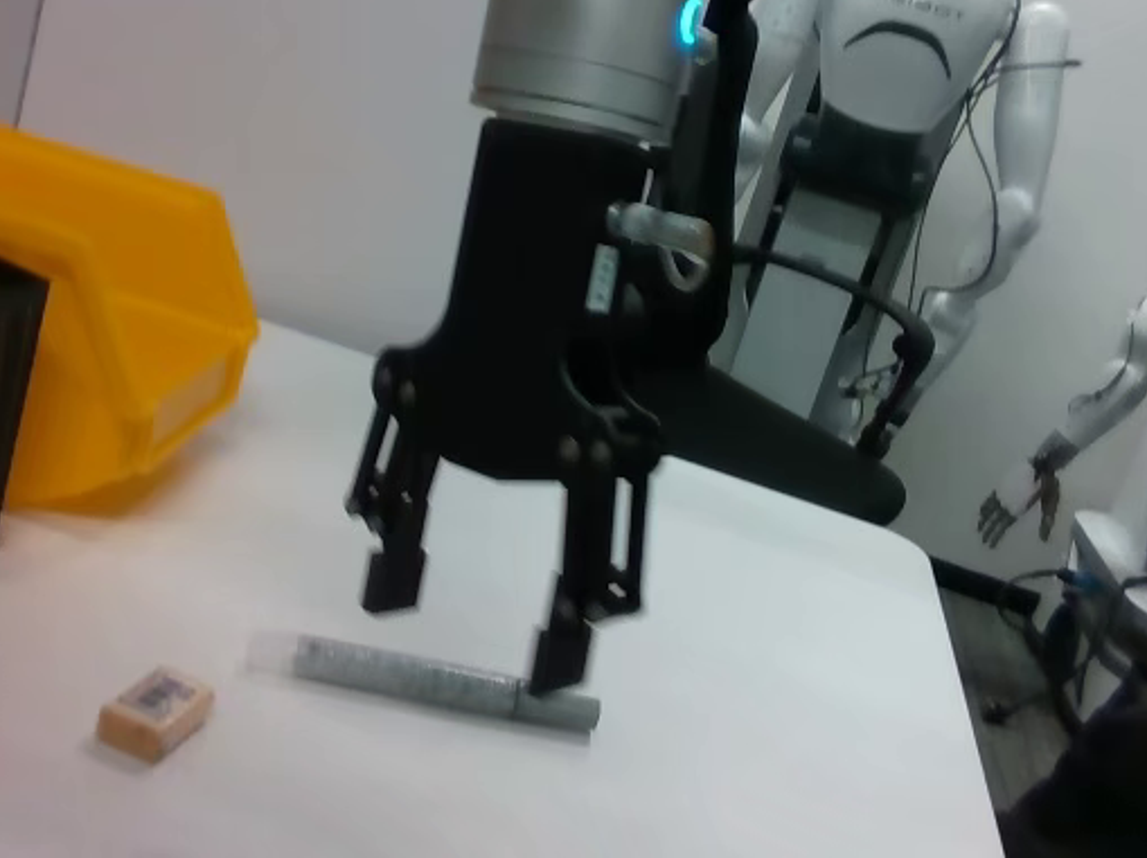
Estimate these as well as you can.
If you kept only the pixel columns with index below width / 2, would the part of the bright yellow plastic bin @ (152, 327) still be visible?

yes

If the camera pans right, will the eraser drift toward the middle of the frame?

no

